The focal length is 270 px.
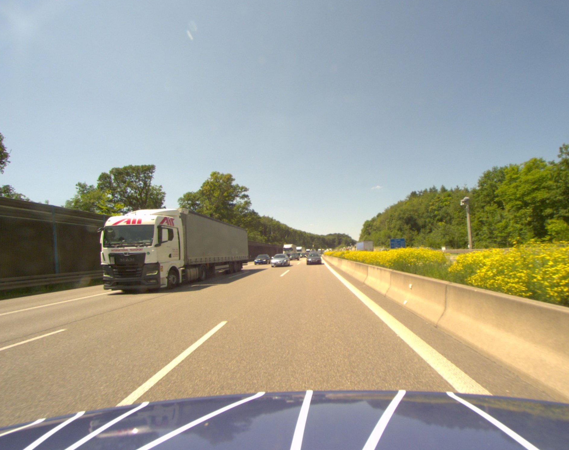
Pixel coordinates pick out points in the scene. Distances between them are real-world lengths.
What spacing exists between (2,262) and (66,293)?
322 cm

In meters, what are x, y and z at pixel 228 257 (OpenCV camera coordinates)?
(-4.19, 2.58, 21.51)

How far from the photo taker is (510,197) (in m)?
39.4

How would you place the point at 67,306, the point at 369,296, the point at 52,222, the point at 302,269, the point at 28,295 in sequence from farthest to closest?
the point at 302,269, the point at 52,222, the point at 28,295, the point at 67,306, the point at 369,296

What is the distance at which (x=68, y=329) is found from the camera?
22.8 feet

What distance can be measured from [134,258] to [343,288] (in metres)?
8.99

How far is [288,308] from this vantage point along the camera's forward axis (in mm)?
7930

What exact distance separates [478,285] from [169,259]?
12349 millimetres

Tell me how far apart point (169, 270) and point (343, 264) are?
12.8 m

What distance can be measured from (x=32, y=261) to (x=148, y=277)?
357 inches

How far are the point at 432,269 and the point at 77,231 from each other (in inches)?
847

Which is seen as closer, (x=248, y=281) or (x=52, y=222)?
(x=248, y=281)

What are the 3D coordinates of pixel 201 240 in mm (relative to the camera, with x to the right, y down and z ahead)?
(-4813, 1037, 16731)

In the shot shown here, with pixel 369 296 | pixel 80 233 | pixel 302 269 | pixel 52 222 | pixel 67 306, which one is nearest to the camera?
pixel 369 296

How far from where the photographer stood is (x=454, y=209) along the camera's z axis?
64027 mm

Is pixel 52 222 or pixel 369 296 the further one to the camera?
pixel 52 222

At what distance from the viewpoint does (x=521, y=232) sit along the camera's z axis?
3711 cm

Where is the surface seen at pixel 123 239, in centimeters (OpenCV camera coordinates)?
(-740, 76, 1358)

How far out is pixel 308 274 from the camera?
61.4 ft

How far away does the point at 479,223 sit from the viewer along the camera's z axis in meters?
52.2

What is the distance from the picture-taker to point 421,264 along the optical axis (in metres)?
8.13

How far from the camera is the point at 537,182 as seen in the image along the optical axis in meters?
39.3

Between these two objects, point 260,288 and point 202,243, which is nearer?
point 260,288
